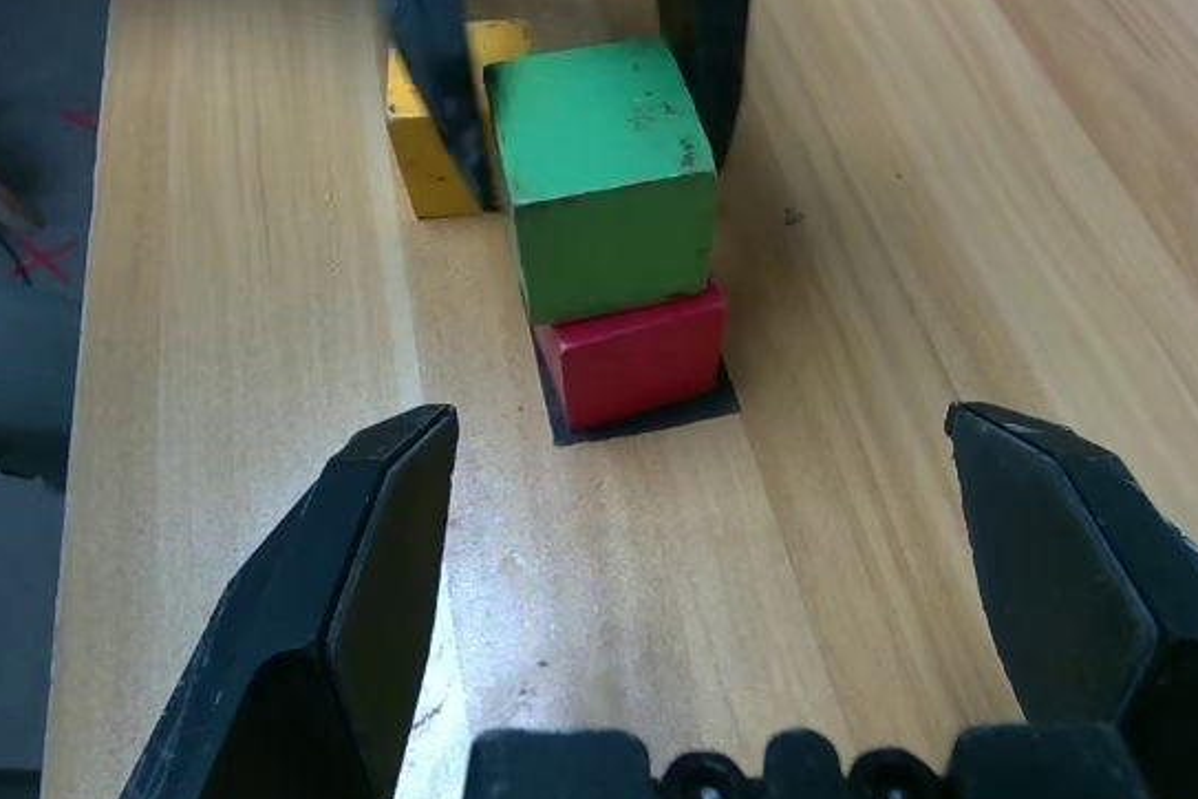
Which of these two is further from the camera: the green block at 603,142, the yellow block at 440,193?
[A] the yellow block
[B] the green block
A
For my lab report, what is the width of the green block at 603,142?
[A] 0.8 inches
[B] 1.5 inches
B
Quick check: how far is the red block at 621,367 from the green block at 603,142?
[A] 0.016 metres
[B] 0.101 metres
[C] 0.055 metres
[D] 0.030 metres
C
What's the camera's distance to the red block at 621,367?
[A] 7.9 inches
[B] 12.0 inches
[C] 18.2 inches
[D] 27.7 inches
A
